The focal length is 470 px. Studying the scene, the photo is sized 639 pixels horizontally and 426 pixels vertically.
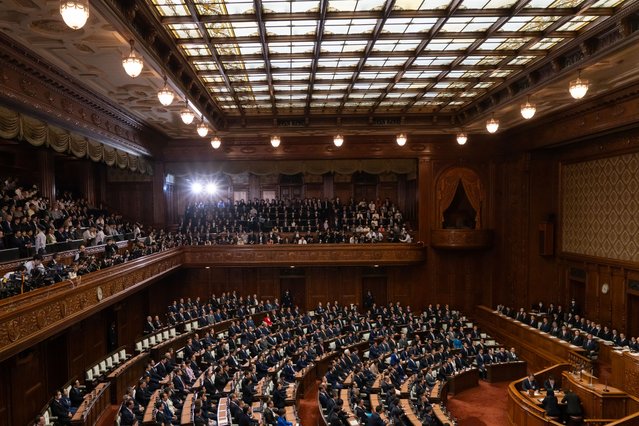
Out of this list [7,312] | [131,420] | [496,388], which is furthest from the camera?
[496,388]

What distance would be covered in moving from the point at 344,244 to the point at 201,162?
21.9ft

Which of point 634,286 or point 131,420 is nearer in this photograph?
point 131,420

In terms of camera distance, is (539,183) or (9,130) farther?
(539,183)

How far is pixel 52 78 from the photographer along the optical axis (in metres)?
9.72

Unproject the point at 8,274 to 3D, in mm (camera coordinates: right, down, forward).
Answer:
(-5371, 1062, 8117)

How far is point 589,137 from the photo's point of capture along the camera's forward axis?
14.1 metres

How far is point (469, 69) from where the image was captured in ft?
38.8

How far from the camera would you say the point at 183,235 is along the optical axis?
61.3ft

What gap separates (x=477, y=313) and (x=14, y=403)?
15566 millimetres

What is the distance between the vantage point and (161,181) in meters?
18.6

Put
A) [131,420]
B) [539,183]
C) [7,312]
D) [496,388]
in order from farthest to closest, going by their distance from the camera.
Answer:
1. [539,183]
2. [496,388]
3. [131,420]
4. [7,312]

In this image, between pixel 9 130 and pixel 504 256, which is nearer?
pixel 9 130

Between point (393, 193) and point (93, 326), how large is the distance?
13968 millimetres

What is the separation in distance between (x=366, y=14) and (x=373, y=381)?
815cm

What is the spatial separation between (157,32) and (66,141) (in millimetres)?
4130

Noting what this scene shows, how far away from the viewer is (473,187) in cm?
1905

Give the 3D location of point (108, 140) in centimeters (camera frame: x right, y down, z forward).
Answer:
(-604, -208, 1346)

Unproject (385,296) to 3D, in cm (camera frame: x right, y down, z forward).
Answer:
(277, 350, 1972)

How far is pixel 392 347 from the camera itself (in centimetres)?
1381

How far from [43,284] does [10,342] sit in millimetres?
1444

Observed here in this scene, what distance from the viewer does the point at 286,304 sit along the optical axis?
62.7ft

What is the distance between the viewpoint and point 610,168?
14312 millimetres
